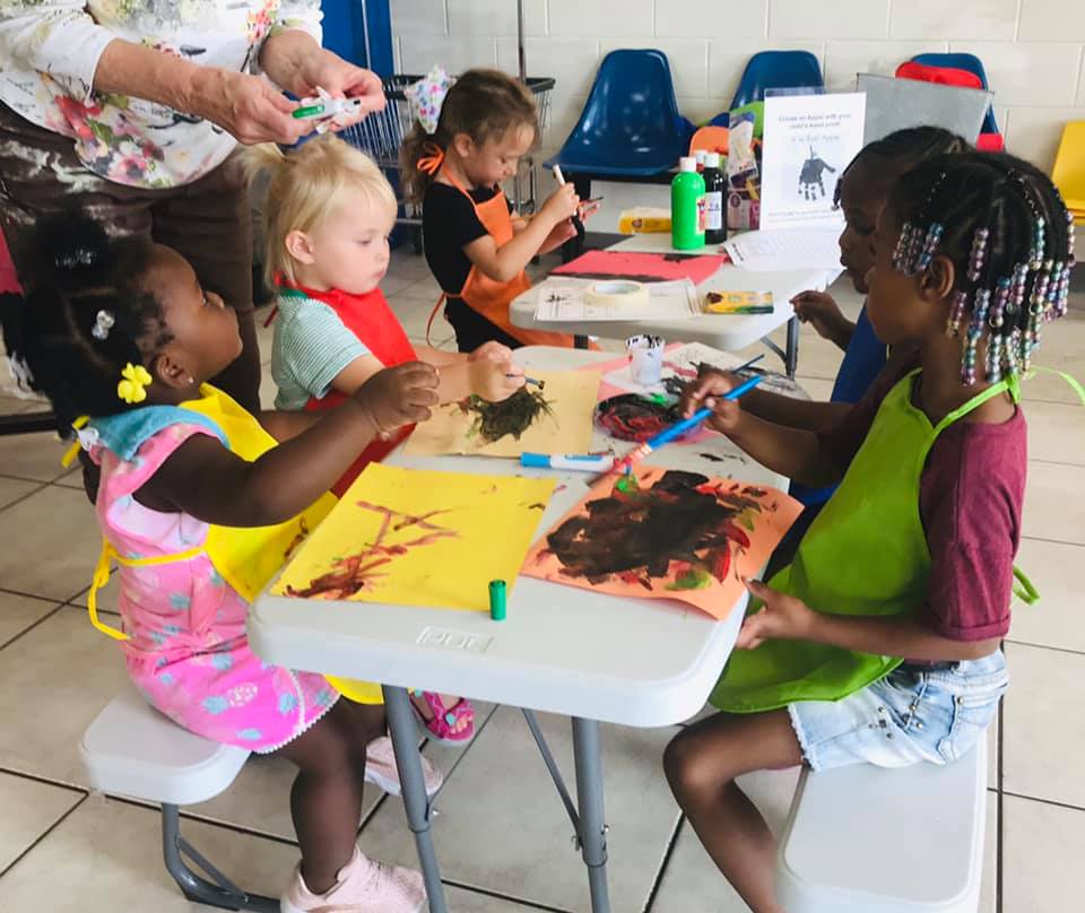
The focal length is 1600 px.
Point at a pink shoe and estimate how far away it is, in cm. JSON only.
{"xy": [389, 771], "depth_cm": 207.4}
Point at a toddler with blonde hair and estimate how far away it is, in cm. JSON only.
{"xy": [352, 315], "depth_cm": 209.1}
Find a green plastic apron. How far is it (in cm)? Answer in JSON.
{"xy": [852, 564], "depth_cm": 162.8}
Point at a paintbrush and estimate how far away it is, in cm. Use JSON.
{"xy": [679, 427], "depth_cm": 171.6}
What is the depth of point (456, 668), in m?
1.40
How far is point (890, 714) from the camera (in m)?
1.61
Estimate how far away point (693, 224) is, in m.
2.50
